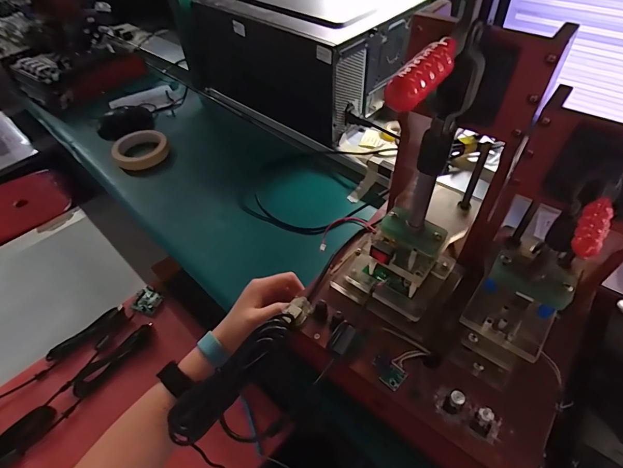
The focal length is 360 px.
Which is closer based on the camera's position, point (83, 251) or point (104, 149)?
point (104, 149)

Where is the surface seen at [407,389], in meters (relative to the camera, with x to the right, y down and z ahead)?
(0.088, 0.142, 0.332)

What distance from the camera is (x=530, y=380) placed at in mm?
317

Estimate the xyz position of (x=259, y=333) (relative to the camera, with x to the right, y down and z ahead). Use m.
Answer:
(-0.050, 0.095, 0.347)

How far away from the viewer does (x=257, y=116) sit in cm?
78.7

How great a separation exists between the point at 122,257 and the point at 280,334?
2.592ft

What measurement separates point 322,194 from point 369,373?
1.108ft

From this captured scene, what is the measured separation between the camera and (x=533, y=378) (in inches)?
12.47

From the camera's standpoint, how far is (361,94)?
63.7 centimetres

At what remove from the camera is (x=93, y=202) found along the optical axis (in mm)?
893

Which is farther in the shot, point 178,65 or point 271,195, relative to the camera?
point 178,65

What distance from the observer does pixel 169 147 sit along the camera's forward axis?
0.69m

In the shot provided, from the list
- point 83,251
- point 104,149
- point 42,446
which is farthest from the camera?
point 83,251

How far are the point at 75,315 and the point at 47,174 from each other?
431mm

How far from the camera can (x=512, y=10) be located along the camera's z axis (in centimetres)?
48.0

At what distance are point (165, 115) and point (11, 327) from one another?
0.62m

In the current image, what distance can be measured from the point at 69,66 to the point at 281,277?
2.632ft

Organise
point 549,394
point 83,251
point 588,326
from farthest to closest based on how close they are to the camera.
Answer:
1. point 83,251
2. point 588,326
3. point 549,394

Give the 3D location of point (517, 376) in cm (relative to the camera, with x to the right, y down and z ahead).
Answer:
(18.2, 12.6, 32.1)

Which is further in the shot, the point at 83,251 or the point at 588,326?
the point at 83,251

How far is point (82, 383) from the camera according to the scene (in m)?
0.62

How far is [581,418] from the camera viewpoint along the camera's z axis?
12.57 inches

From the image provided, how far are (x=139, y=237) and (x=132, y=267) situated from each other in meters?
0.09
